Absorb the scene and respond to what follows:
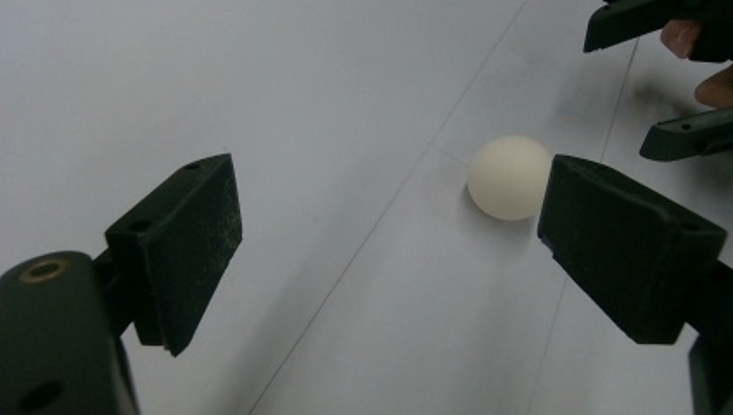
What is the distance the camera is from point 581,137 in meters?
0.24

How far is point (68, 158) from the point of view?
0.16 m

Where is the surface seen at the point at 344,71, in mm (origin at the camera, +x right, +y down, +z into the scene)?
(-13, -80, 220)

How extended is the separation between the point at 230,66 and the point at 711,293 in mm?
214

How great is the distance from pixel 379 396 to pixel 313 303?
0.141 feet

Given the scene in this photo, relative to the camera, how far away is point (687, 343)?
0.18 m

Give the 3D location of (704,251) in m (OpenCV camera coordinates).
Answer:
(0.059, 0.008, 0.065)

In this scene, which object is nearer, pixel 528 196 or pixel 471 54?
pixel 528 196

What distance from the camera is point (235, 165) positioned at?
6.89 inches

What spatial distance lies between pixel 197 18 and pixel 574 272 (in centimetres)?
23.2

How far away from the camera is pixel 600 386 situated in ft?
0.52

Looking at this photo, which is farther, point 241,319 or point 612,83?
point 612,83

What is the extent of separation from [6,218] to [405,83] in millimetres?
198

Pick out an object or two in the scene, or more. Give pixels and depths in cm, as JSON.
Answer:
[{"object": "ball", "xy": [509, 177], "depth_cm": 16.3}]

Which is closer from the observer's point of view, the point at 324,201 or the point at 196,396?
the point at 196,396

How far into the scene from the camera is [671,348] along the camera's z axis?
0.18m

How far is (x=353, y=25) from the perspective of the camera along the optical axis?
0.24 metres

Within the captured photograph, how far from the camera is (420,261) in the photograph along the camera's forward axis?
171 millimetres
